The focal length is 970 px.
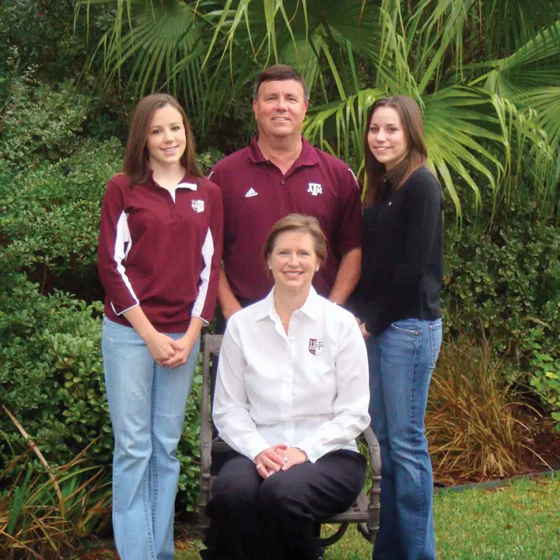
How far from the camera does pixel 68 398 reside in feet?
15.7

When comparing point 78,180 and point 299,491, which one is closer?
point 299,491

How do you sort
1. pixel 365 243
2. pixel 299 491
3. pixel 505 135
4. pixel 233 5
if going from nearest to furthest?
pixel 299 491 < pixel 365 243 < pixel 505 135 < pixel 233 5

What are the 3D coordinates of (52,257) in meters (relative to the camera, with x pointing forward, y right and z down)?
(5.48, -1.29, -0.13)

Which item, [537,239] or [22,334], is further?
[537,239]

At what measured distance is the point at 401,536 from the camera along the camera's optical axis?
4191mm

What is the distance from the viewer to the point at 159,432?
400cm

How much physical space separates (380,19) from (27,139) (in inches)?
84.9

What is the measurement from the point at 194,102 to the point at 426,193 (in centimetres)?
414

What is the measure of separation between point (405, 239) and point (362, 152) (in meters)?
2.03

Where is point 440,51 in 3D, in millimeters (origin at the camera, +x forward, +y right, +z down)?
(5949, 986, -1402)

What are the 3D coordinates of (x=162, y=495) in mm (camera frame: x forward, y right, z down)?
(4027, -490, 897)

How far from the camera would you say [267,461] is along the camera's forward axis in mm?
3686

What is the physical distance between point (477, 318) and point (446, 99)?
1.73 meters

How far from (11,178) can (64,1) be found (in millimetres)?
2891

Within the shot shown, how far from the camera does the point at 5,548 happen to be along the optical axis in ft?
14.7

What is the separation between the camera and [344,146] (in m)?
5.98

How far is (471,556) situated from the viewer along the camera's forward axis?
15.6 feet

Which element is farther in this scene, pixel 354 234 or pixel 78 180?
pixel 78 180

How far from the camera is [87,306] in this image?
6105 millimetres

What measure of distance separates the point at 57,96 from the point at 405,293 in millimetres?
3679

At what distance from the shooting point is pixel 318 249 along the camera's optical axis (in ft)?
12.7

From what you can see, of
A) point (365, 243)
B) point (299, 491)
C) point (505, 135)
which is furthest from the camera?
point (505, 135)
